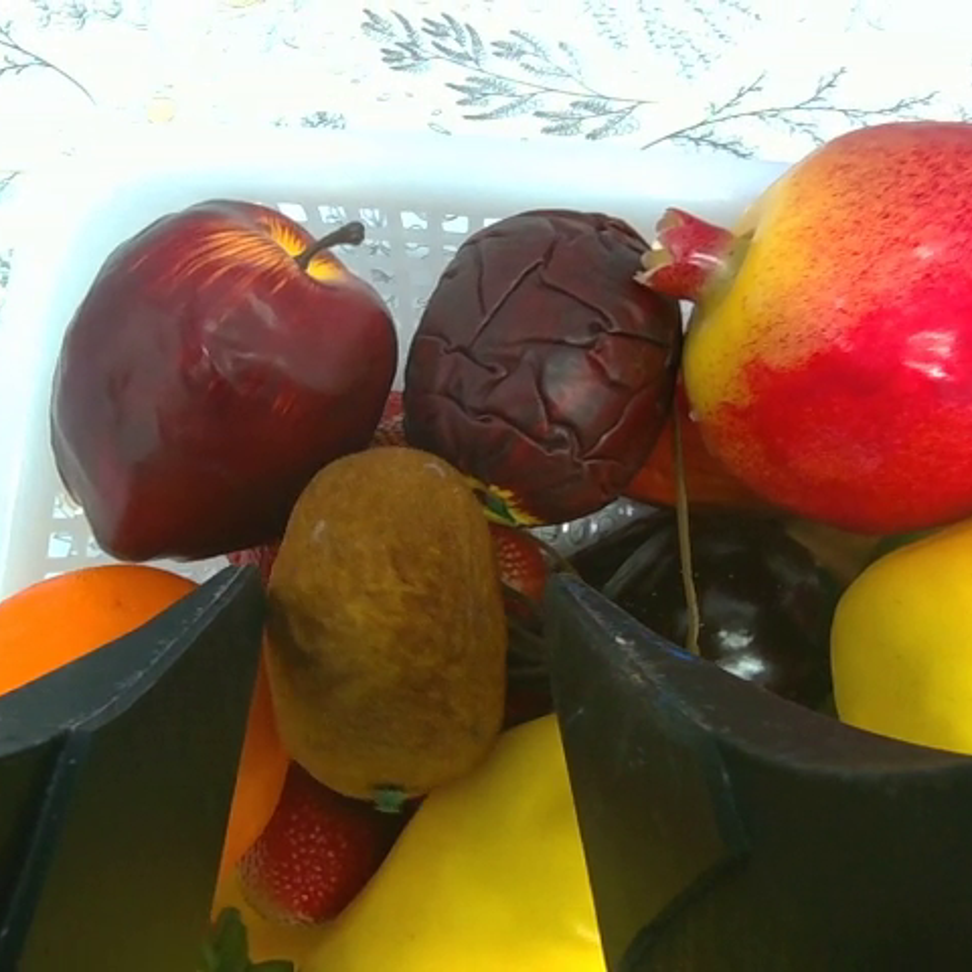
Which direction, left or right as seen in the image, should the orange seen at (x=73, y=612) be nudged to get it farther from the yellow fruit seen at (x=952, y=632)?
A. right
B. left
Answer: B
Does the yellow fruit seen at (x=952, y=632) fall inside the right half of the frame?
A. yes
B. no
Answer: A
